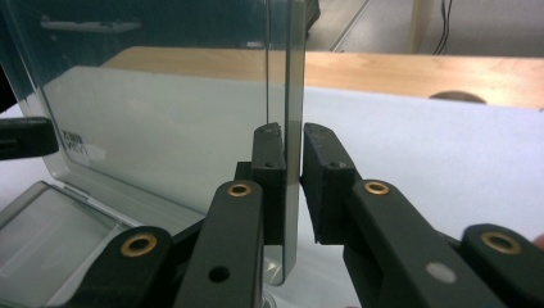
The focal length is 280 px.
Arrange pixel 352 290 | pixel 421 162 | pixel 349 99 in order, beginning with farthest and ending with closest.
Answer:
pixel 349 99 > pixel 421 162 > pixel 352 290

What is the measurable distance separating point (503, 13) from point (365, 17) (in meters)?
0.75

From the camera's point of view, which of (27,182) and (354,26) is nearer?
(27,182)

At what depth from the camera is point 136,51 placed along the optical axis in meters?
0.15

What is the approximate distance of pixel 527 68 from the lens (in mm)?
252

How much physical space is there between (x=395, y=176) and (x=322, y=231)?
12.5cm

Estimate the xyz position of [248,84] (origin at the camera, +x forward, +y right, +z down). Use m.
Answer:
(0.119, -0.010, -0.030)

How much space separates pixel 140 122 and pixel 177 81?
4.7 cm

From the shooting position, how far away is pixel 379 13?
1.88m

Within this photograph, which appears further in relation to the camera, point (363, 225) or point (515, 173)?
point (515, 173)

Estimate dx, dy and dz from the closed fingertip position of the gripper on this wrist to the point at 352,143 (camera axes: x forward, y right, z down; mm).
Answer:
(100, 53, -15)

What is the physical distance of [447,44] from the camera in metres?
1.44

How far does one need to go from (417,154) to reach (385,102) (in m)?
0.06

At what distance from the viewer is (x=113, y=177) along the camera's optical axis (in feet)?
0.67

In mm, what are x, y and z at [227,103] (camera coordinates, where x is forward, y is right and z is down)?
(131, -21, -24)

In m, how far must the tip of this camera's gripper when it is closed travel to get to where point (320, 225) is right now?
0.04

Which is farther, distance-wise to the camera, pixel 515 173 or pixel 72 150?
pixel 72 150

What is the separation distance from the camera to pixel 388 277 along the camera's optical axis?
0.171 feet

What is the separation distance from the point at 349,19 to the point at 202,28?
206.5cm

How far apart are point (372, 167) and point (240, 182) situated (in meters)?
0.14

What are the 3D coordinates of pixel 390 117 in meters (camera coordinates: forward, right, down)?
(0.223, 0.095, -0.029)

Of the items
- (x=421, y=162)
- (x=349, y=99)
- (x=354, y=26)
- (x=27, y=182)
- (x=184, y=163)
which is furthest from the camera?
(x=354, y=26)

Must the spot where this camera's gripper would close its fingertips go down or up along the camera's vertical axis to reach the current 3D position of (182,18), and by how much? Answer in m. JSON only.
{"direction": "up", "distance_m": 0.067}

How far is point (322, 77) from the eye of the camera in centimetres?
32.0

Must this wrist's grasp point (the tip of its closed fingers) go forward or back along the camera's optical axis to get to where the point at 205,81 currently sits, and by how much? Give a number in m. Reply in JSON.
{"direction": "forward", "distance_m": 0.021}

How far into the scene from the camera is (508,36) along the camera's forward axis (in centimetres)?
135.8

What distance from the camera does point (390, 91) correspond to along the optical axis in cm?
27.7
